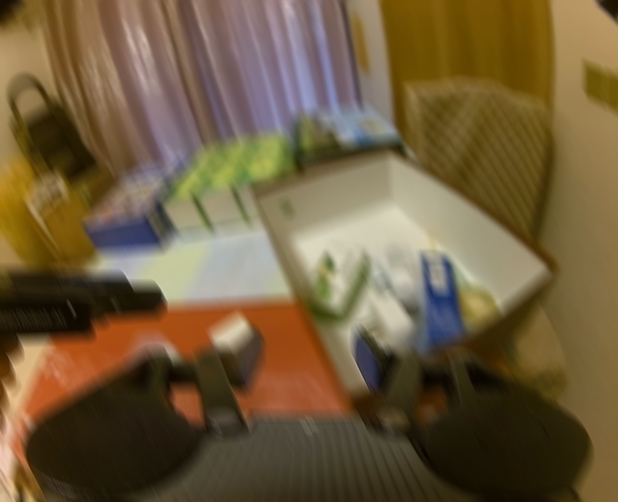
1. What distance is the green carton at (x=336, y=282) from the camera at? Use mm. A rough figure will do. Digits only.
368
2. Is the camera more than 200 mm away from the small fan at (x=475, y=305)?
Yes.
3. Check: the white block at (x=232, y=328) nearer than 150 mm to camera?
No.
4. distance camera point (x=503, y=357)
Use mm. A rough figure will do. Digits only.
274
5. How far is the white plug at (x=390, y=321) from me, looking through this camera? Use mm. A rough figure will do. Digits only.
292
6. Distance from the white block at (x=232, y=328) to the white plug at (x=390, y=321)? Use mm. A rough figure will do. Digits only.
195
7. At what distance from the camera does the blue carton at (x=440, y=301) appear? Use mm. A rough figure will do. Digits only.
273
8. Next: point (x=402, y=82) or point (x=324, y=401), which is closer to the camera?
point (x=324, y=401)
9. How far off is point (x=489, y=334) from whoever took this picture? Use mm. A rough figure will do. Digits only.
213
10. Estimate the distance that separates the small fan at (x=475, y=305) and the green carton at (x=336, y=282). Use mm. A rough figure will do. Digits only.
175
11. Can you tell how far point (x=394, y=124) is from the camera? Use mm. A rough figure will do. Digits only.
636
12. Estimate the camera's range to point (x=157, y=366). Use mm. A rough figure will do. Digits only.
76
